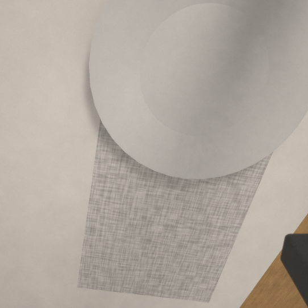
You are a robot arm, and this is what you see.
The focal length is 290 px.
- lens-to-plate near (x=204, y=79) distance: 33 centimeters.
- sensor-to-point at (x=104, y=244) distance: 44 centimeters.
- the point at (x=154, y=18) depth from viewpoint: 30 centimeters.
